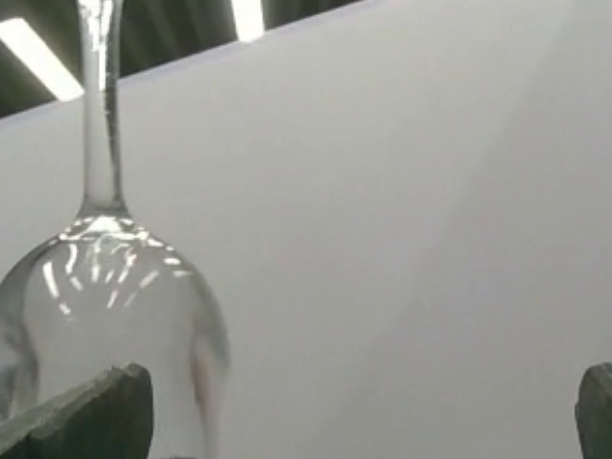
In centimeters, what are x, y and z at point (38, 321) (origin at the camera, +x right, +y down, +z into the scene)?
(-6.8, 2.4, 21.8)

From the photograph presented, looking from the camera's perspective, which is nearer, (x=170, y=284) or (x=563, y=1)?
(x=170, y=284)

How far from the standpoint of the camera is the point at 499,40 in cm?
90.8

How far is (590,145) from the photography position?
889 mm

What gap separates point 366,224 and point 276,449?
0.850ft

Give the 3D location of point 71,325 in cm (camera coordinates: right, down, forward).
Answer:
(-6.0, 2.5, 21.7)

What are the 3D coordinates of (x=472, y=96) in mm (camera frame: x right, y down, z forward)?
(186, -148, 901)

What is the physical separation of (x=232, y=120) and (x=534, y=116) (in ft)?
1.09

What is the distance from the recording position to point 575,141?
89.0 centimetres

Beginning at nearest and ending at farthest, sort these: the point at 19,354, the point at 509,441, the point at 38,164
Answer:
the point at 19,354 < the point at 509,441 < the point at 38,164

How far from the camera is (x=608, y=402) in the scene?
0.12 m

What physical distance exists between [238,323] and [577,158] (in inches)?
16.35

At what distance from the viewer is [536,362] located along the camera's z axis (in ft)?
2.82

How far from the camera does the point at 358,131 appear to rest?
2.954 feet

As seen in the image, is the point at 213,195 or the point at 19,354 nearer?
the point at 19,354

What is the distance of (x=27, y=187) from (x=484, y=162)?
492mm

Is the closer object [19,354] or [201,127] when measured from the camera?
[19,354]

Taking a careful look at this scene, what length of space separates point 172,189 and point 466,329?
0.35 metres

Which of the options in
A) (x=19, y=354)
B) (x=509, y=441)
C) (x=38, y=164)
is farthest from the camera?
(x=38, y=164)

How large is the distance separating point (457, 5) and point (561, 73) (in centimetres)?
13.9

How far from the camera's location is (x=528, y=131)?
89.3 centimetres

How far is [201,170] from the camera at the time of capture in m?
0.90

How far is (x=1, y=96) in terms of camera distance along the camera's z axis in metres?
3.86
